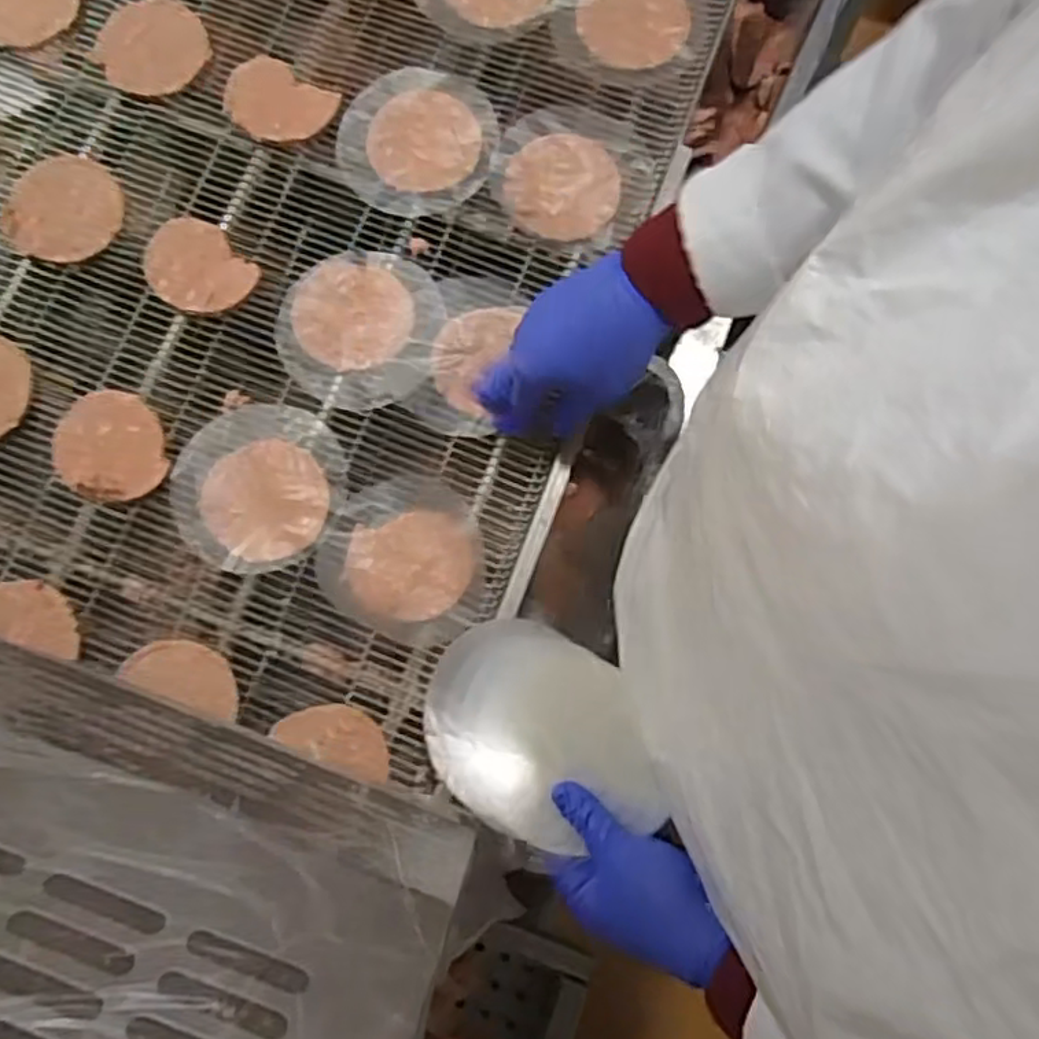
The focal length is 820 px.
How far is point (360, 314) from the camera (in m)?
0.608
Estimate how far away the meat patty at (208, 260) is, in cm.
62.3
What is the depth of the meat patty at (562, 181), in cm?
62.5
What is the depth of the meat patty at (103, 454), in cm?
59.2
